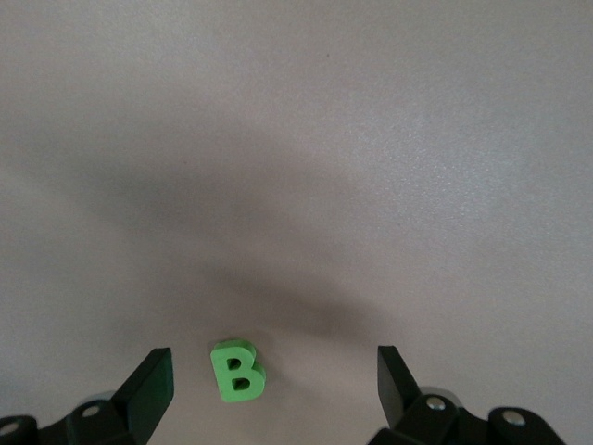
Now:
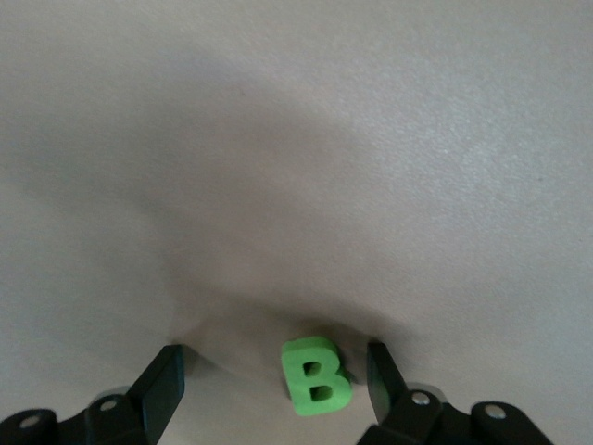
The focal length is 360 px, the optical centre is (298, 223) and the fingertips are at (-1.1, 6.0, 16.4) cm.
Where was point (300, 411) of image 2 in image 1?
[225, 398]
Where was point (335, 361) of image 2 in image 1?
[250, 358]
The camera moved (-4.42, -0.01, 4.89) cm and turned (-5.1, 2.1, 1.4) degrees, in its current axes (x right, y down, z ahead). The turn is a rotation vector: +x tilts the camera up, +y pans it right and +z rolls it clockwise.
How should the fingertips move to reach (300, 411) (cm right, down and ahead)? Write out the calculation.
In image 1: (225, 398)
Lens distortion: small
Without the rotation = (225, 398) rotated by (5.1, -2.1, -1.4) degrees = (218, 363)
Disparity in x = 218 - 300 = -82 px
Pixels from centre = 218 - 298 = -80 px
Depth = (focal length * move right - pixels from centre * move ahead) / disparity = (360 * (-4.42) - (-80) * 4.89) / (-82) = (-1591.2 - (-391.2)) / (-82) = -1200 / (-82) = 14.6 cm
Right of the camera = (x - centre x) * depth / focal length = (300 - 298) * 14.6 / 360 = 0.1 cm
Down from the camera = (y - centre y) * depth / focal length = (411 - 223) * 14.6 / 360 = 7.6 cm
From the fingertips = (right, down, depth) - fingertips = (0.1, 7.6, 14.6) - (-1.1, 6.0, 16.4) = (1.2, 1.6, -1.8) cm
Is that point where the fingertips would close? maybe
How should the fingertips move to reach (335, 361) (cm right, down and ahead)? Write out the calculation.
In image 1: (250, 358)
Lens distortion: small
Without the rotation = (250, 358) rotated by (5.1, -2.1, -1.4) degrees = (241, 324)
Disparity in x = 241 - 335 = -94 px
Pixels from centre = 241 - 298 = -57 px
Depth = (focal length * move right - pixels from centre * move ahead) / disparity = (360 * (-4.42) - (-57) * 4.89) / (-94) = (-1591.2 - (-278.73)) / (-94) = -1312.47 / (-94) = 14.0 cm
Right of the camera = (x - centre x) * depth / focal length = (335 - 298) * 14.0 / 360 = 1.4 cm
Down from the camera = (y - centre y) * depth / focal length = (361 - 223) * 14.0 / 360 = 5.4 cm
From the fingertips = (right, down, depth) - fingertips = (1.4, 5.4, 14.0) - (-1.1, 6.0, 16.4) = (2.5, -0.6, -2.4) cm
Is that point where the fingertips would close? maybe
